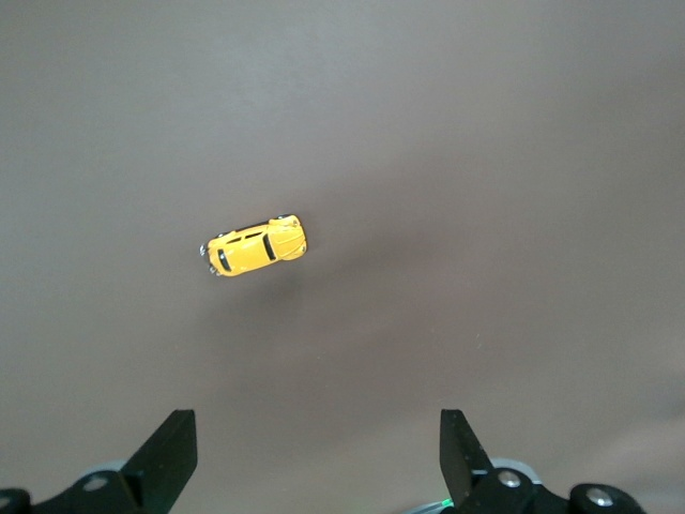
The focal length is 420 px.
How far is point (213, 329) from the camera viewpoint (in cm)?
49.5

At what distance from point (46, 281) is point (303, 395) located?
0.33 m

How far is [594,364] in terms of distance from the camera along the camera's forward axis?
1.881 feet

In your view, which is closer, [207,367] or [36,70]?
[36,70]

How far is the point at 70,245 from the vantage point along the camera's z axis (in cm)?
44.5

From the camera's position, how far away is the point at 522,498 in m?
0.10

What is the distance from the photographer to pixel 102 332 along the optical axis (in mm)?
480

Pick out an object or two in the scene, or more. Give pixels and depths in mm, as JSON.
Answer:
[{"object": "car", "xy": [256, 245], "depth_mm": 433}]

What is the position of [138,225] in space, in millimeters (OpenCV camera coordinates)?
(-224, -39, 446)

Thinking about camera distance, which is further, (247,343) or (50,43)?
(247,343)

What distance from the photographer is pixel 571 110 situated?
18.02 inches

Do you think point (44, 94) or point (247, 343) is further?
point (247, 343)

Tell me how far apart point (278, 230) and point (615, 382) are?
1.716ft

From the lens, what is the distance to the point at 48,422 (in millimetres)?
510

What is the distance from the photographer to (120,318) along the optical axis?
477mm

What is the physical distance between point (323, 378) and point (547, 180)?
363mm

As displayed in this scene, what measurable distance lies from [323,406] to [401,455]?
0.14 meters

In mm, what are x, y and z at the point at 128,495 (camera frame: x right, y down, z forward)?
(-54, 59, 103)
